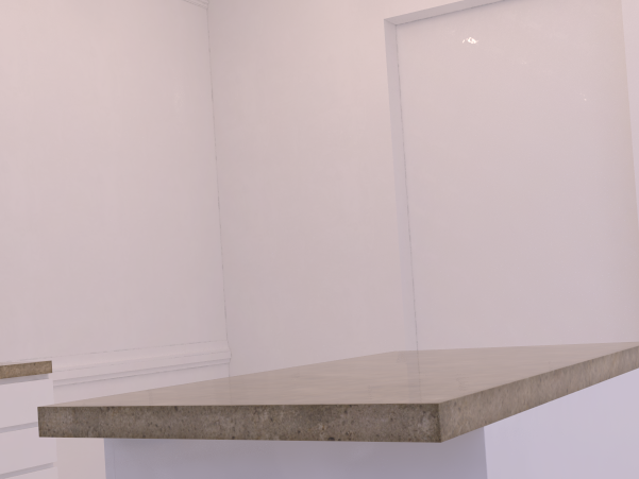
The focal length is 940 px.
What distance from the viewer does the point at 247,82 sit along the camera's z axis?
547 cm

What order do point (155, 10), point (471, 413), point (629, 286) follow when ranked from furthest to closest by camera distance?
point (155, 10)
point (629, 286)
point (471, 413)

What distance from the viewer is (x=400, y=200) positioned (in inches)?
197

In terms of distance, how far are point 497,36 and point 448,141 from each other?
585mm

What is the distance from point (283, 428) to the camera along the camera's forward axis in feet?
3.87

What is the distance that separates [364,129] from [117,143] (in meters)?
1.29

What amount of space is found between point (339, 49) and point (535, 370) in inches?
154

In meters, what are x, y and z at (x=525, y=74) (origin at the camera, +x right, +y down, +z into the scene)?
(1.04, -0.83, 4.74)

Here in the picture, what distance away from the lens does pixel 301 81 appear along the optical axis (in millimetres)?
5282

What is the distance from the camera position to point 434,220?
4.98 meters

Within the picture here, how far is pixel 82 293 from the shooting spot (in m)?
4.57

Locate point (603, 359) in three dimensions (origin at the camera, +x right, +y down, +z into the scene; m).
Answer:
(0.51, 0.22, 1.68)

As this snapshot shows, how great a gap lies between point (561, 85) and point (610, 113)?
287 millimetres

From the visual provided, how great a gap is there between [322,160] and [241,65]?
31.4 inches

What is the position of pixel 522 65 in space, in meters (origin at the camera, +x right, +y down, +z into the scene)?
(1.02, -0.88, 4.75)

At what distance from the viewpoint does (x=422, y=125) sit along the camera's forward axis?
5.04m

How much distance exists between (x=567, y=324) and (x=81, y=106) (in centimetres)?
261

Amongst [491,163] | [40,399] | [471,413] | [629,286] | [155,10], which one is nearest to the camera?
[471,413]

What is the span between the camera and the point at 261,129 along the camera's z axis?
5415mm

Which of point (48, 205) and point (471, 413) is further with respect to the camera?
point (48, 205)

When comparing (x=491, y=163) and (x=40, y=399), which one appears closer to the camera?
(x=40, y=399)

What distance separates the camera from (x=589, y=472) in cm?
155

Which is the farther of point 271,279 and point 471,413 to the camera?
point 271,279
